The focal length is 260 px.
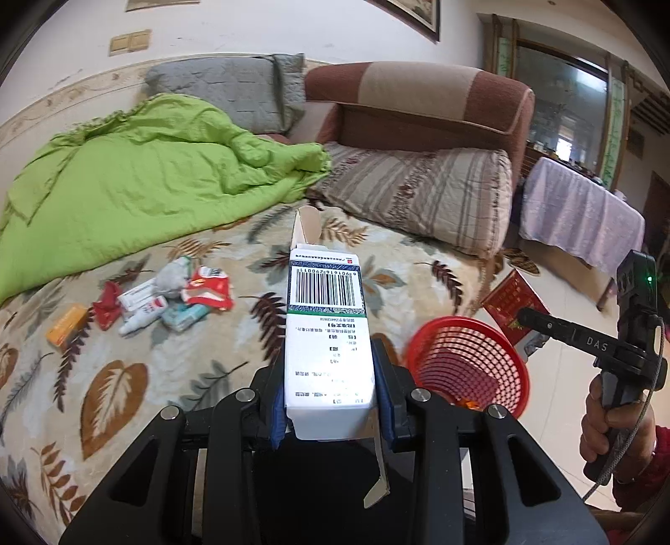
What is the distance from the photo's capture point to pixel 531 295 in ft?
0.70

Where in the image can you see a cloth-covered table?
(581, 210)

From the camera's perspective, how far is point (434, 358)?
0.43m

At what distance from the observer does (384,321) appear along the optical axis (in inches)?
15.44

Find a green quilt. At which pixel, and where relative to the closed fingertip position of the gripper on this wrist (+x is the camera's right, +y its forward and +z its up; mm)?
(146, 181), offset (-517, 406, 306)

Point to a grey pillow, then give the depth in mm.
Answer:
[234, 88], 713 mm

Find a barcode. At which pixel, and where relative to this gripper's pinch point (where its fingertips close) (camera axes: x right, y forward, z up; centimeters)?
(326, 288), offset (-0.3, -1.7, 3.1)

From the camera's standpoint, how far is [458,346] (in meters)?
0.41

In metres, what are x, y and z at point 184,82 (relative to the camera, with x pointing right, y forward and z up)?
(-0.513, 0.575, 0.675)

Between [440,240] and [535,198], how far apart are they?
1.35m

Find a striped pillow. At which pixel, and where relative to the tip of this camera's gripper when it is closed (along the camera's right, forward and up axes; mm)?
(423, 193), offset (240, 499, 263)

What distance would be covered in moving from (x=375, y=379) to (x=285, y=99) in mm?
1078

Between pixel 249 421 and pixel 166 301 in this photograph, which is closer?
pixel 249 421

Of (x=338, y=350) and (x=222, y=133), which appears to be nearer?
(x=338, y=350)

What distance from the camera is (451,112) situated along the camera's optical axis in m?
0.59

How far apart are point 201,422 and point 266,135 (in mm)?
1077

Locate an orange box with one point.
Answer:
[65,325]

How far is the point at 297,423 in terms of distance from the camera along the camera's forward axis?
8.4cm

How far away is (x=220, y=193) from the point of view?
2.271 feet

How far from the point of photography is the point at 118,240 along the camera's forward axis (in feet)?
1.50

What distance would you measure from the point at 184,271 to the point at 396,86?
33.08 inches

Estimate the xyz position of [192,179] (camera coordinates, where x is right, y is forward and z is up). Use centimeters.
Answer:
(-41.2, 63.3, 29.3)

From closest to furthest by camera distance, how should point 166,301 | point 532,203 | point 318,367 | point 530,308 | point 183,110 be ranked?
point 318,367 → point 530,308 → point 166,301 → point 183,110 → point 532,203
